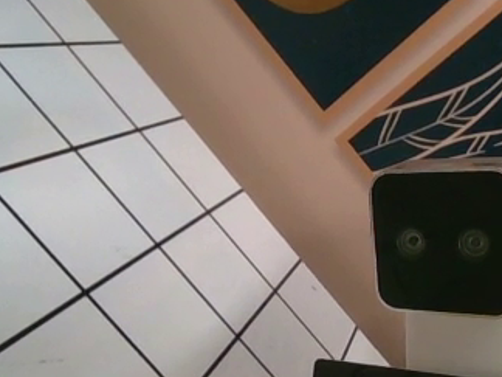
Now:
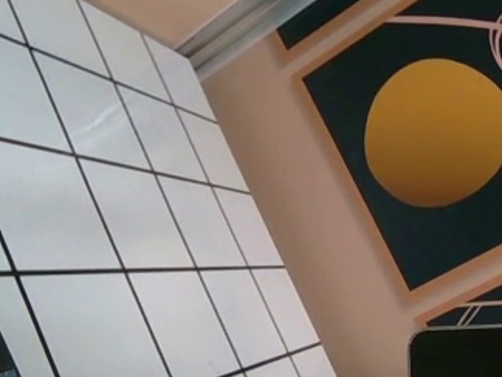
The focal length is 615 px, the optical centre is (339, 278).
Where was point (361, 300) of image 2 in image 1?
[275, 132]
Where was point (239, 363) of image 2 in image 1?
[151, 239]
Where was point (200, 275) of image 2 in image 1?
[79, 154]
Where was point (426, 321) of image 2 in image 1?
[348, 140]
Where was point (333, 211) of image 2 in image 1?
[220, 40]
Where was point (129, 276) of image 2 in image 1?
out of view
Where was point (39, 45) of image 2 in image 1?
out of view
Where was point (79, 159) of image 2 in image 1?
out of view
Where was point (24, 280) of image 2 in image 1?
out of view
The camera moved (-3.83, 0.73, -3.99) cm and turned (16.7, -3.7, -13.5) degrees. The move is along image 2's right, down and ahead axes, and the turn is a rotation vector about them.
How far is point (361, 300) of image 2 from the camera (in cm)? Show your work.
Match in image 1: (275, 132)
Lens distortion: small
With the camera's turn undone = (275, 132) rotated by (-16.7, 3.7, 13.5) degrees = (330, 307)
Disparity in x = 330 - 361 = -31 px
Pixels from centre = 330 - 339 = -9 px
Depth = (focal length · move right - pixels from centre · move ahead) / disparity = (615 · (-3.83) - (-9) · (-3.99)) / (-31) = (-2355.45 - 35.91) / (-31) = -2391.36 / (-31) = 77.1 cm
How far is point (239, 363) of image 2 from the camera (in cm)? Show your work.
Match in image 1: (151, 239)
Lens distortion: small
With the camera's turn undone = (151, 239) rotated by (-16.7, 3.7, 13.5) degrees = (184, 379)
Disparity in x = 184 - 239 = -55 px
Pixels from centre = 184 - 339 = -155 px
Depth = (focal length · move right - pixels from centre · move ahead) / disparity = (615 · (-3.83) - (-155) · (-3.99)) / (-55) = (-2355.45 - 618.45) / (-55) = -2973.9 / (-55) = 54.1 cm
